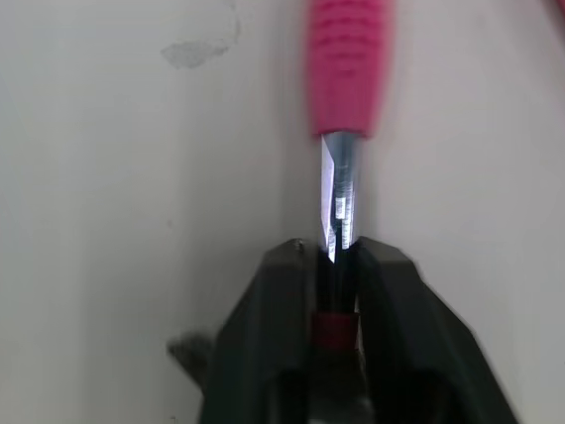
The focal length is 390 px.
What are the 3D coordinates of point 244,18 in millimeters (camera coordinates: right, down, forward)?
(-10, -53, 106)

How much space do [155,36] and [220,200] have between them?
4.9 cm

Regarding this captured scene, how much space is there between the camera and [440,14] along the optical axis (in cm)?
10.2

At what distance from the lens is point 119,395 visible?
0.096 metres

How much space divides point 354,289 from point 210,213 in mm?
41

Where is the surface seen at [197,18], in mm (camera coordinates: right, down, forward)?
(-23, -53, 106)

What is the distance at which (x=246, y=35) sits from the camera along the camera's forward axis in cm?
10.5

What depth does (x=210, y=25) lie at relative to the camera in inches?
4.18

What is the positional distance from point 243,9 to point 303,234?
64 millimetres

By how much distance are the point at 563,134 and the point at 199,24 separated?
10.2cm

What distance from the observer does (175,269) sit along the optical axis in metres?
0.099

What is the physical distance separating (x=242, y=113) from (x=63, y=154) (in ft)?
0.160

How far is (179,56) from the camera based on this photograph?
0.106 metres

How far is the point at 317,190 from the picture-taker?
10.0cm

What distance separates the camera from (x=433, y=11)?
0.102 meters

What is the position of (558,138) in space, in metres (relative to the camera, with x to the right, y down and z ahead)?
(0.073, -0.019, 0.100)

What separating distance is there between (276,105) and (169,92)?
1.14 inches

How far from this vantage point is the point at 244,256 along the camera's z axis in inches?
3.90
